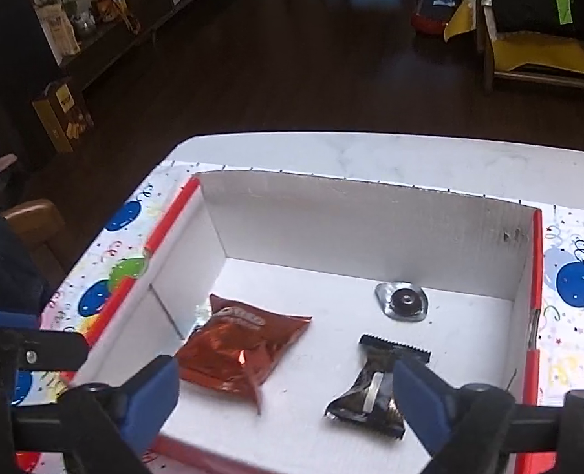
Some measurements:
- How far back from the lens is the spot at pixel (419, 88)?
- 1.99 m
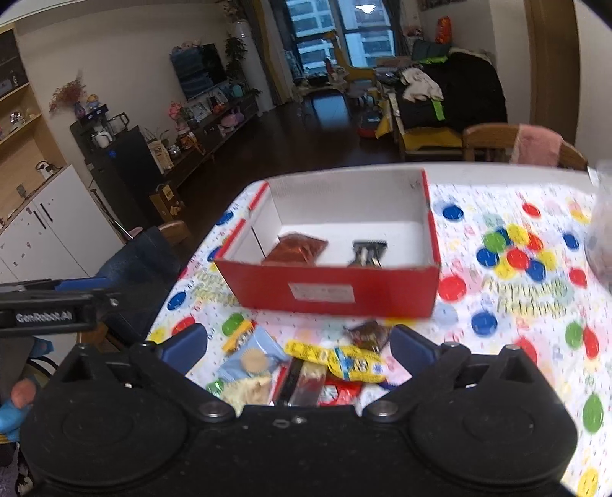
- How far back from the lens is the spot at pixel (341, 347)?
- 0.32 m
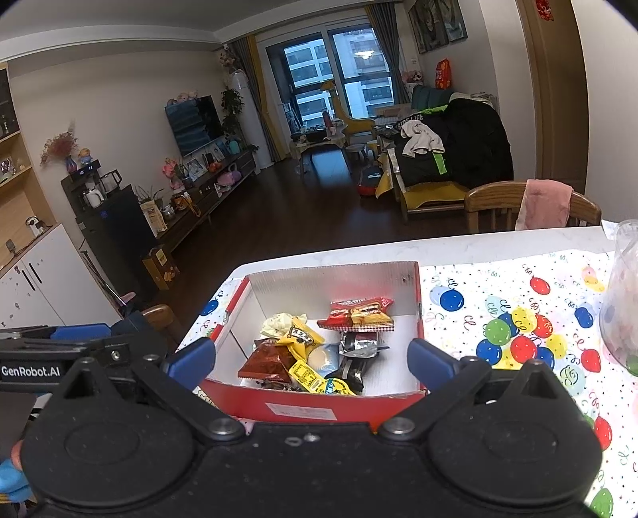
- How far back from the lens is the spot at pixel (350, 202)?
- 2.69 m
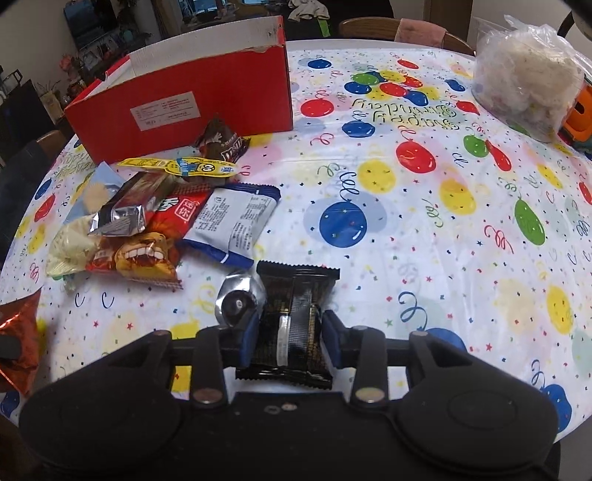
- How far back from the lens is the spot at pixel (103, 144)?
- 0.28 m
